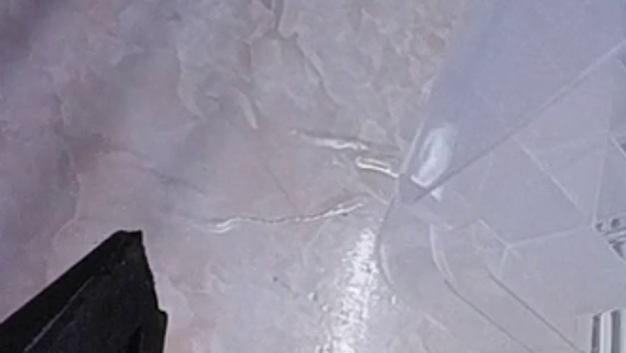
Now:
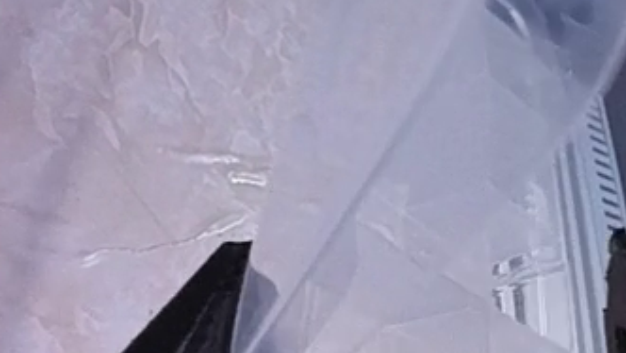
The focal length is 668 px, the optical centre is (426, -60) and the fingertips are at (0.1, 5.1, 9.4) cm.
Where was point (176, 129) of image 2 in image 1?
[309, 114]
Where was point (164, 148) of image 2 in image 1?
[298, 130]
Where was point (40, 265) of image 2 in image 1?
[175, 228]
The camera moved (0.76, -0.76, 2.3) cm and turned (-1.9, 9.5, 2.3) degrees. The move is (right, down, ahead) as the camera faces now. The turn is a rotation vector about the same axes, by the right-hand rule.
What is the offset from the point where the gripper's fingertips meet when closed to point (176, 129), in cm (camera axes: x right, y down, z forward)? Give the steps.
In image 1: (309, 114)
Lens distortion: too large to triangulate
Estimated depth ≈ 26.5 cm
Right of the camera ≈ -10.7 cm
Down from the camera ≈ 8.1 cm
From the fingertips = (right, down, depth) − fingertips = (-10.7, 8.1, 26.5) − (0.1, 5.1, 9.4) = (-10.8, 3.0, 17.1) cm
Between the fingers? no
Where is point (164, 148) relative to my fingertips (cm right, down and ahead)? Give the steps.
In image 1: (298, 130)
Lens distortion: too large to triangulate
Estimated depth ≈ 25.5 cm
Right of the camera ≈ -10.9 cm
Down from the camera ≈ 8.6 cm
From the fingertips = (right, down, depth) − fingertips = (-10.9, 8.6, 25.5) − (0.1, 5.1, 9.4) = (-11.0, 3.5, 16.1) cm
Between the fingers? no
